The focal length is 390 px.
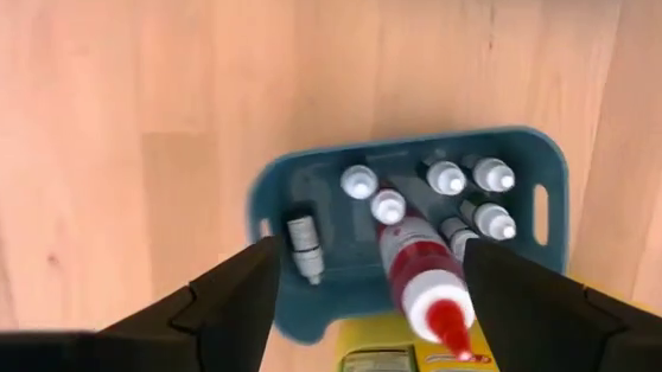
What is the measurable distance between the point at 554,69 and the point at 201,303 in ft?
0.79

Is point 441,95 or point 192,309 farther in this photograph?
point 441,95

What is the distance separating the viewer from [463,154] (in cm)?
23.5

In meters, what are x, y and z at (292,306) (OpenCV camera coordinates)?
(-0.021, 0.065, 0.208)

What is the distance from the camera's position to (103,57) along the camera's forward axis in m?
0.23

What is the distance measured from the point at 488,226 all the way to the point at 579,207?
0.09 metres

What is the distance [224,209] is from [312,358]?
0.12 m

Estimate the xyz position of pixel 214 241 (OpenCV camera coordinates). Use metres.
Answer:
(-0.076, 0.036, 0.253)

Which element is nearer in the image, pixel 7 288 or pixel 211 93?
pixel 211 93

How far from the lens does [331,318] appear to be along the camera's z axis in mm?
219

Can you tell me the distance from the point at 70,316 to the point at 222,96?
0.611 feet

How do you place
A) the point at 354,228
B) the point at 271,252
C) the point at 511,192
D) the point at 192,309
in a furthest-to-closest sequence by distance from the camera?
the point at 354,228, the point at 511,192, the point at 271,252, the point at 192,309

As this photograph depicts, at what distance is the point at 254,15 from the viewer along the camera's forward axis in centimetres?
22.3

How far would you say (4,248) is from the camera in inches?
10.06

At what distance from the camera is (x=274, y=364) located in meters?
0.27

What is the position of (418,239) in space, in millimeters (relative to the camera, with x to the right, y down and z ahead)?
(43, 27, 190)

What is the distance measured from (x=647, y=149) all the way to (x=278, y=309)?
24.6 centimetres

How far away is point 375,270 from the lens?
0.815 feet

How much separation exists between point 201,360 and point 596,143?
0.862 feet

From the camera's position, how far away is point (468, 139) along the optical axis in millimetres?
228

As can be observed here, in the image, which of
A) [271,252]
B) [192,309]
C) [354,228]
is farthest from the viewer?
[354,228]

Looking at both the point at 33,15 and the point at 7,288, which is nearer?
the point at 33,15

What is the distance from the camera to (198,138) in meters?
0.24
